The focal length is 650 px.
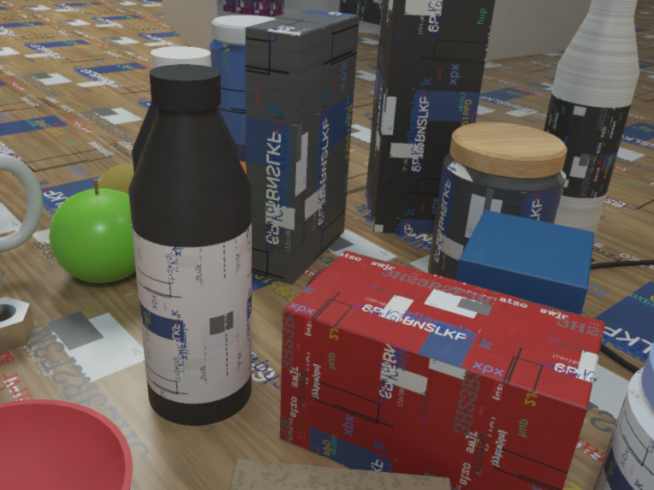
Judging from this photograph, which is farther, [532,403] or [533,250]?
[533,250]

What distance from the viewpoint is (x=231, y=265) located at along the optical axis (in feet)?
0.99

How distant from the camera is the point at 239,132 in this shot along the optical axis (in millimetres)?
553

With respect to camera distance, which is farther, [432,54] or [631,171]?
[631,171]

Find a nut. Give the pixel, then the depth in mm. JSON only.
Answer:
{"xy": [5, 330], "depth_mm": 376}

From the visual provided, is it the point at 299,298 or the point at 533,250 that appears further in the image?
the point at 533,250

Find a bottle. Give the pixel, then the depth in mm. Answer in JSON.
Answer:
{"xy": [193, 252], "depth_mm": 289}

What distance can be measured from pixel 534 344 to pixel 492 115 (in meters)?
0.65

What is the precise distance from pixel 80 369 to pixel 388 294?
18.6cm

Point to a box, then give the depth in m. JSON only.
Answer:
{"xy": [298, 137], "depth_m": 0.414}

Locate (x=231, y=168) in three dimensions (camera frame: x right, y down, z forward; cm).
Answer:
(-4.3, -3.4, 29.1)

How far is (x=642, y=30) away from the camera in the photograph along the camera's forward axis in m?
1.62

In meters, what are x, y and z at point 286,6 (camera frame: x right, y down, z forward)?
(-0.100, -0.584, 1.598)

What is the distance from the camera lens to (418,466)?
29.5 centimetres

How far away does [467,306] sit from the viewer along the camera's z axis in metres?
0.30

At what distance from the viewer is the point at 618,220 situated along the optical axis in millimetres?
594

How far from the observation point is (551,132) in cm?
52.5

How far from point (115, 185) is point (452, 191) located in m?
0.24

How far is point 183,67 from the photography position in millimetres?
286

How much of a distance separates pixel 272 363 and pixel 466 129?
0.20m
